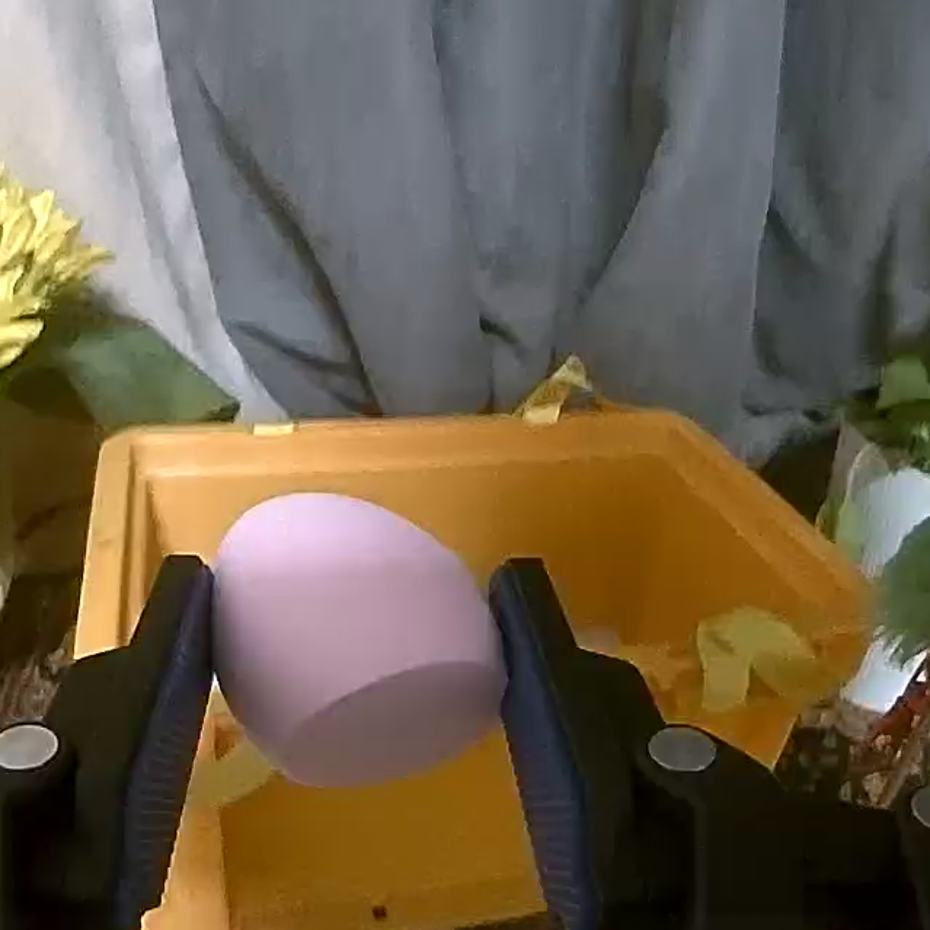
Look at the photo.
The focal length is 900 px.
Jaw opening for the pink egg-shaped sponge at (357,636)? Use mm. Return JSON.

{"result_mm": 35}

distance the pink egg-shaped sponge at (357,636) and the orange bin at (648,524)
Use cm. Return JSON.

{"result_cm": 38.6}

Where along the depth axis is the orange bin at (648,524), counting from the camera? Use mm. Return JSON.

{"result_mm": 450}

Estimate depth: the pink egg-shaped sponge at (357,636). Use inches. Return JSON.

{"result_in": 4.0}

